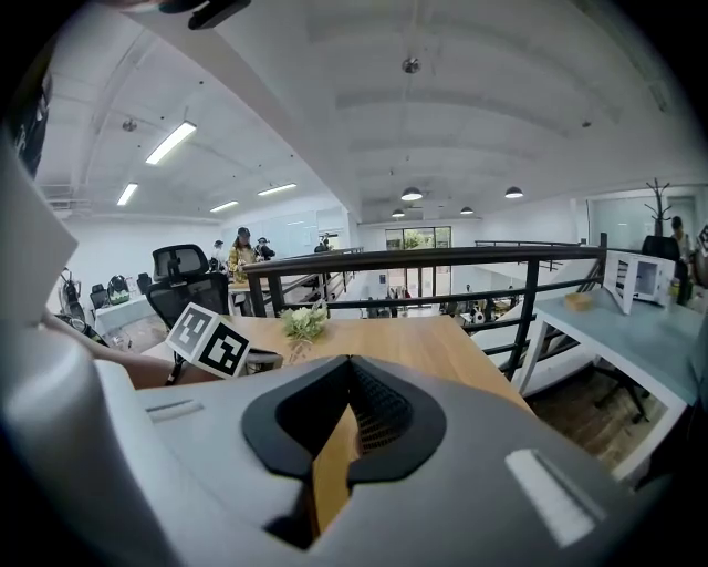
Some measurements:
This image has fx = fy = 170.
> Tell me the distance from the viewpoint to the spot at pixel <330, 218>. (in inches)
Roughly 212.1 inches.
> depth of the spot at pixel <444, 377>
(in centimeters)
Roughly 32.7 centimeters.
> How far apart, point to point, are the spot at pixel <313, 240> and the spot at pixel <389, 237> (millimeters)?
Roughly 3259 millimeters.
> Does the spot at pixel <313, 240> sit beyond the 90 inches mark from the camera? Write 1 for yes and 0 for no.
1
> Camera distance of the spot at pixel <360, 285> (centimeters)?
Roughly 422.7 centimeters.
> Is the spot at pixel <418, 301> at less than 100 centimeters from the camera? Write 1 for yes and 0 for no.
1
